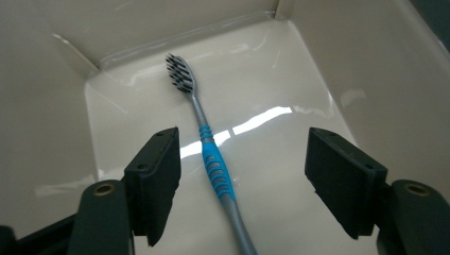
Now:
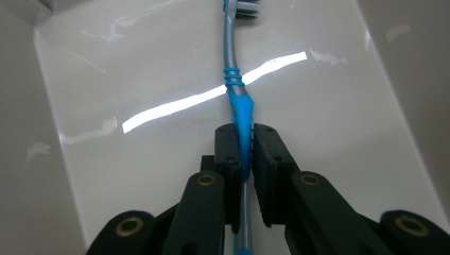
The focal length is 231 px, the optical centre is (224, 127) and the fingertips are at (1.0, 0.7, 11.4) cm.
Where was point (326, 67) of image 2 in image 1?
[305, 119]
